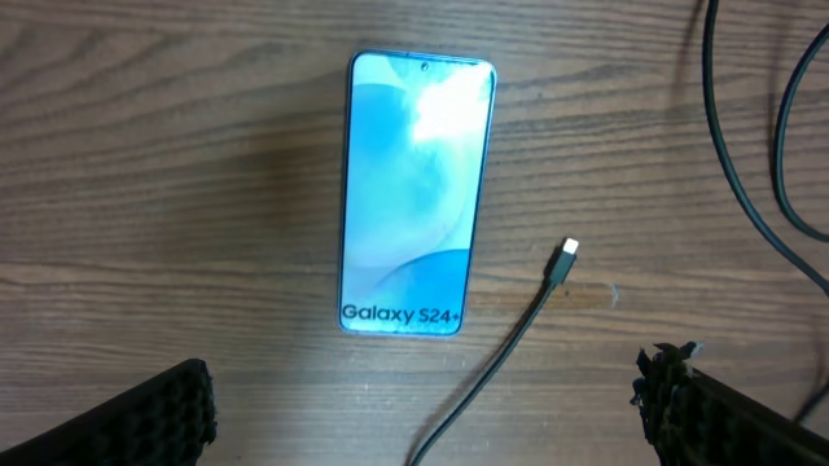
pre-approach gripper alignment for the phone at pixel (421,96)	Right by 0 cm, then up by 4 cm.
